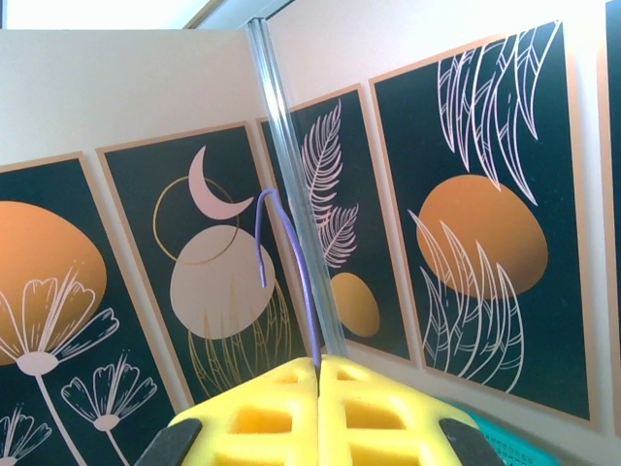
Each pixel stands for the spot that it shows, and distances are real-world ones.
1. For the log: distance between the spot at (96, 237) and the spot at (138, 63)?
13 inches
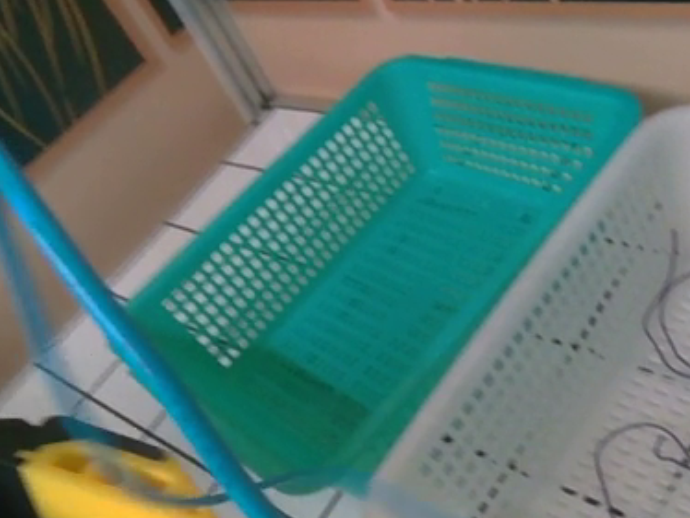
2. For the log: distance between the spot at (620, 417) and the spot at (622, 129)?
7 inches
